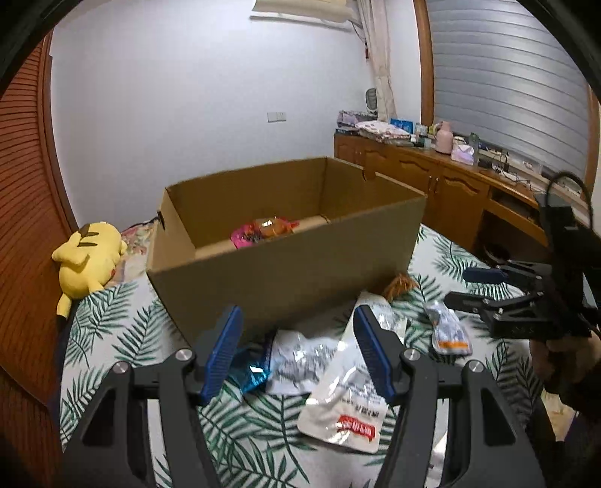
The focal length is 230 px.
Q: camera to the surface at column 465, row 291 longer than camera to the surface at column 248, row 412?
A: yes
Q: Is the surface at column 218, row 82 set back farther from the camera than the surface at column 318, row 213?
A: yes
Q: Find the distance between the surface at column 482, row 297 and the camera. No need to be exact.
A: approximately 16 cm
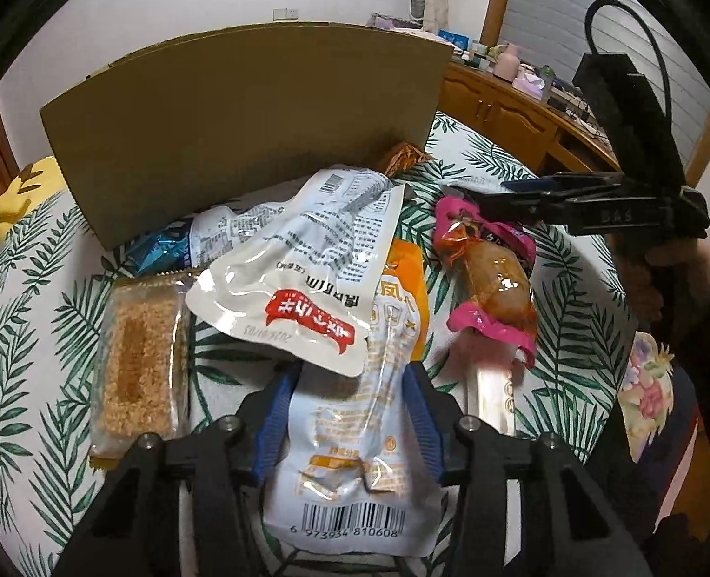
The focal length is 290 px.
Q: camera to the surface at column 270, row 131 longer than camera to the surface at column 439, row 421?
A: yes
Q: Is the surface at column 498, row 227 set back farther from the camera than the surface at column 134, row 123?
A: yes
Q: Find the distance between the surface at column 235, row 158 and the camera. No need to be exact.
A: approximately 17 cm
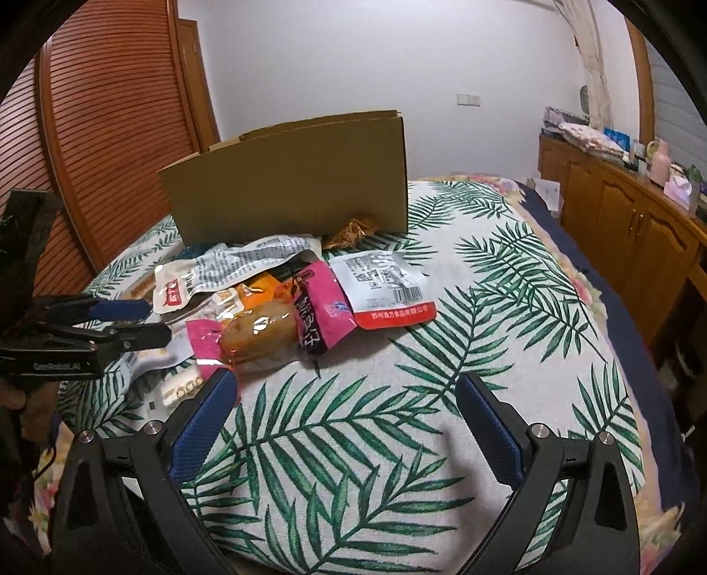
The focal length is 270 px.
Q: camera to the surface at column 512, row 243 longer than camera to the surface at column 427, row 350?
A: yes
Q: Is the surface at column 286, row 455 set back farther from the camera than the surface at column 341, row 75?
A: no
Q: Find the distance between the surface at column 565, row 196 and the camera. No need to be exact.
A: approximately 126 cm
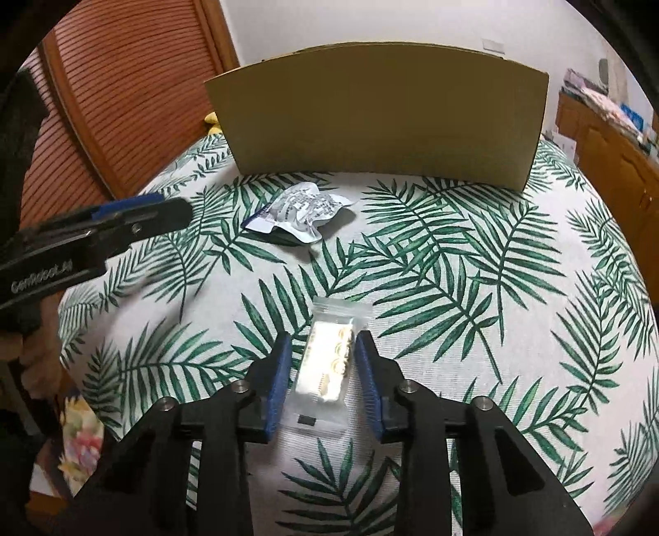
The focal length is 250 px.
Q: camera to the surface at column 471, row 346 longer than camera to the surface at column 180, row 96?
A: no
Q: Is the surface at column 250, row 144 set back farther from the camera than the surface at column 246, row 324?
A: yes
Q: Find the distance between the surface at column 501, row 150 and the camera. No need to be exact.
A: approximately 16 cm
